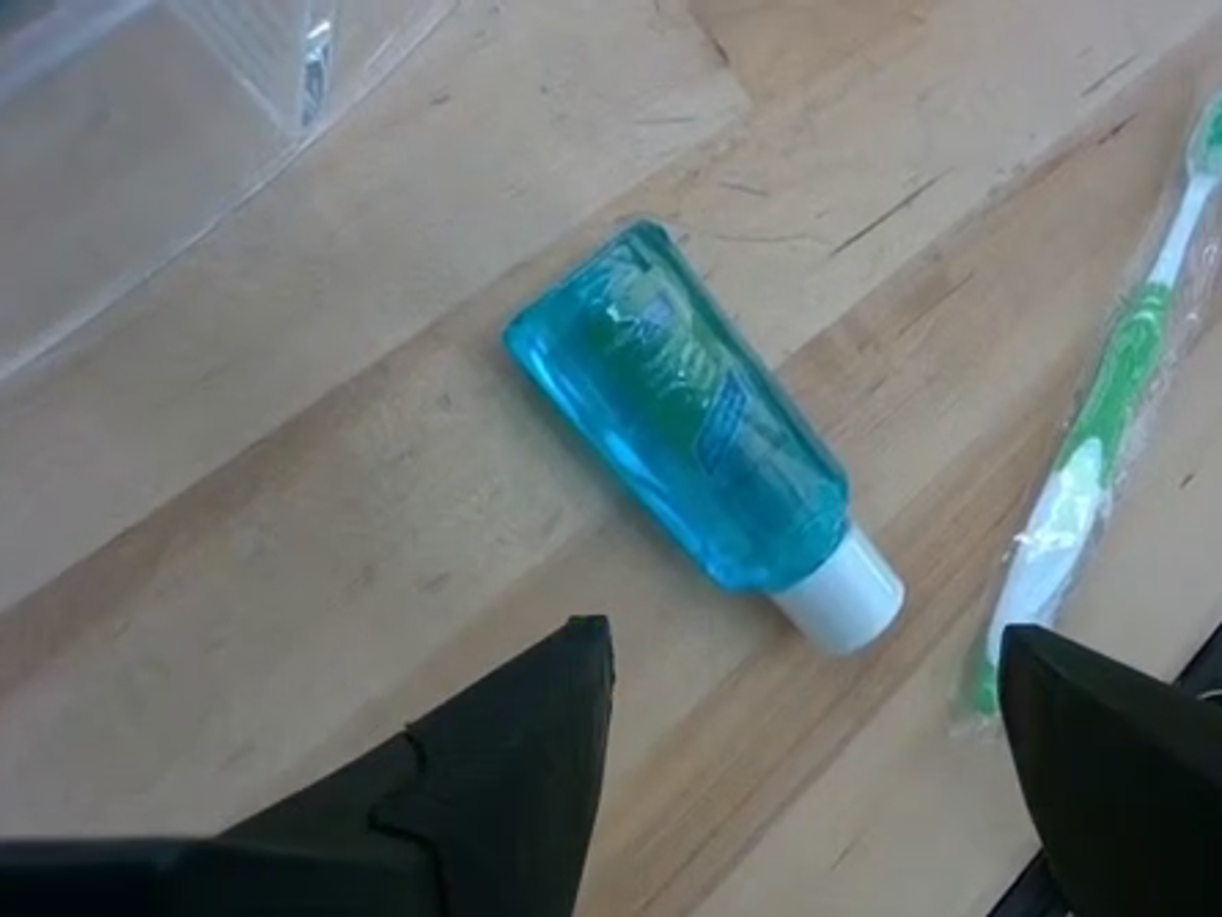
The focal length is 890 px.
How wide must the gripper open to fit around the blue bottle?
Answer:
Somewhere near 3.3cm.
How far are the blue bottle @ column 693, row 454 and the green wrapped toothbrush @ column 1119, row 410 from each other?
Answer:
Approximately 11.9cm.
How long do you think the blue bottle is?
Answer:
Maybe 8.9cm.
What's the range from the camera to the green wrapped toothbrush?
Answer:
That's 21.9cm.
